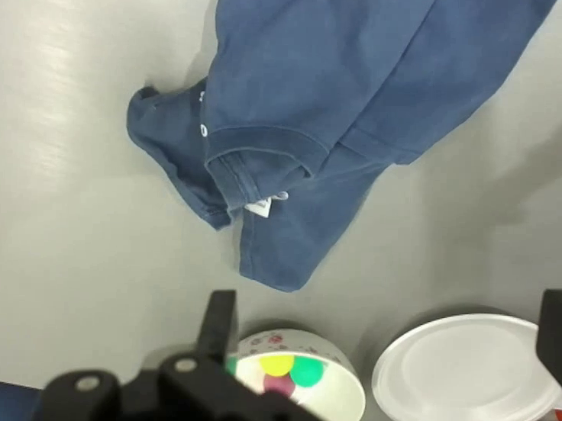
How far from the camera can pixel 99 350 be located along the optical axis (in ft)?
2.23

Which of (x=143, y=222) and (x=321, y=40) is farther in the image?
(x=143, y=222)

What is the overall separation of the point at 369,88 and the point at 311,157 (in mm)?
68

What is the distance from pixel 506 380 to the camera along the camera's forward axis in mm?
707

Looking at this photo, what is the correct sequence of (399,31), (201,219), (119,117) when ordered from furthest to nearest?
1. (201,219)
2. (119,117)
3. (399,31)

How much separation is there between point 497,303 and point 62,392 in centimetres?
60.5

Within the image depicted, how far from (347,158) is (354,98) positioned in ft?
0.17

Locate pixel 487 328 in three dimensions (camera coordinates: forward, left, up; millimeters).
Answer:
(648, -240, -138)

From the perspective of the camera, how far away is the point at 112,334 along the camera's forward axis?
2.176 ft

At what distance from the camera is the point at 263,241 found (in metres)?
0.54

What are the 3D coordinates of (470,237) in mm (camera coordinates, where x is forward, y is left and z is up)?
(576, -195, -28)

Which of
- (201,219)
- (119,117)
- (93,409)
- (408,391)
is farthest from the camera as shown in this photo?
(408,391)

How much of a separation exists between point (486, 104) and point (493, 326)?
0.927 ft

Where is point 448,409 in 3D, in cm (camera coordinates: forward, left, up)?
(74.1, -22.5, -26.8)

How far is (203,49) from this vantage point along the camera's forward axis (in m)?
0.47

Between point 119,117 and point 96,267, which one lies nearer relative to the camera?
point 119,117

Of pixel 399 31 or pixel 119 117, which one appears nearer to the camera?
pixel 399 31

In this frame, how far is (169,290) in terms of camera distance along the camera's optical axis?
62.0 centimetres

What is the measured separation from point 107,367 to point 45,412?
648mm

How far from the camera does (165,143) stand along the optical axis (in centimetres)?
50.1

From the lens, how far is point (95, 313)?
0.64m

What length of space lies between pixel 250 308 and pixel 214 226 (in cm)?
14.0

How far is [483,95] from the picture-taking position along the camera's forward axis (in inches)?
17.46
